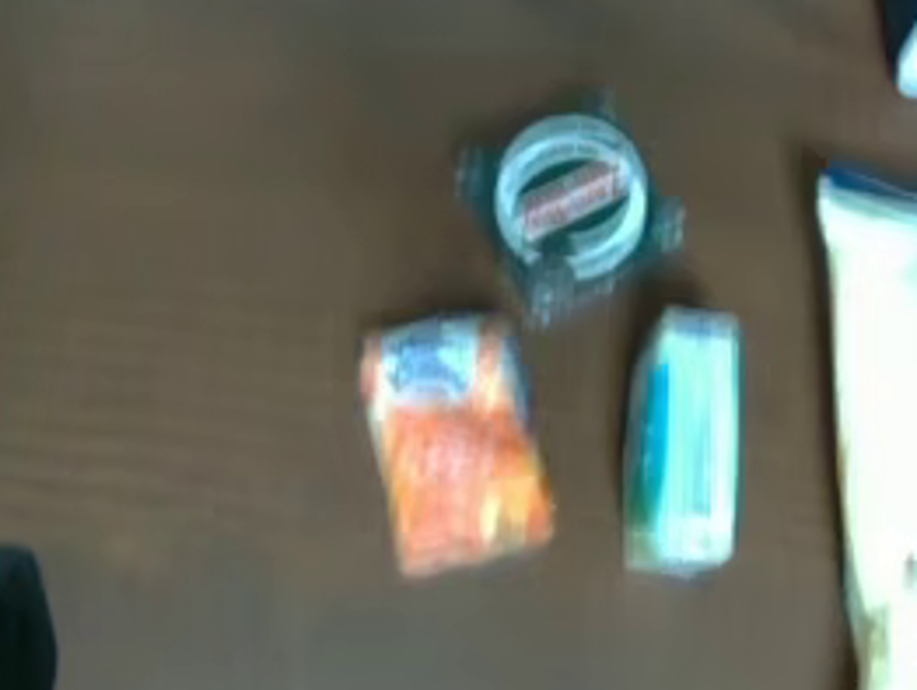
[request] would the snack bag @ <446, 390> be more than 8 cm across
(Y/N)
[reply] N
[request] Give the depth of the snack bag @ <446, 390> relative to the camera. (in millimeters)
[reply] 390 mm
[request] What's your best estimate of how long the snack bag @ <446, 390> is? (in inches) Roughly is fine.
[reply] 3 in
